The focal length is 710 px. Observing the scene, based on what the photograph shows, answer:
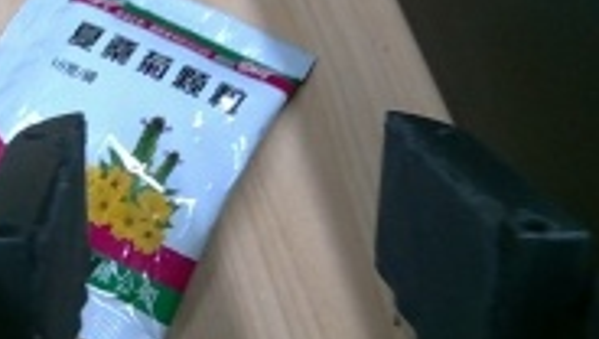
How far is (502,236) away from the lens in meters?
0.075

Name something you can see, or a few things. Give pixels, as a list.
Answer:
- sachet (96, 154)

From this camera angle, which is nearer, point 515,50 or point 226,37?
point 515,50

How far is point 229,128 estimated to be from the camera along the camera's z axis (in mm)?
151

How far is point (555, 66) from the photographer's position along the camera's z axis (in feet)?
0.395

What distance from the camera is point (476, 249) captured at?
0.256ft

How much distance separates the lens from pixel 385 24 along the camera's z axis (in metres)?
0.173

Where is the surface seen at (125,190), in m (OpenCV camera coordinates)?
(-0.036, 0.004, 0.142)

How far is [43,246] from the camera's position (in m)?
0.066

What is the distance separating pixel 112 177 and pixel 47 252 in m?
0.076

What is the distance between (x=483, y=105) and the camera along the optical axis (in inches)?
5.86

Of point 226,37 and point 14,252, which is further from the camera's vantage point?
point 226,37

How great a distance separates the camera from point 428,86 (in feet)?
0.552

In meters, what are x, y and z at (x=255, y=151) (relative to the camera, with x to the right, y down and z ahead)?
(-0.010, -0.004, 0.157)

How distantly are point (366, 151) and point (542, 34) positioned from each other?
49mm

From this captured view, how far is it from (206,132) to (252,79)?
1.7 centimetres
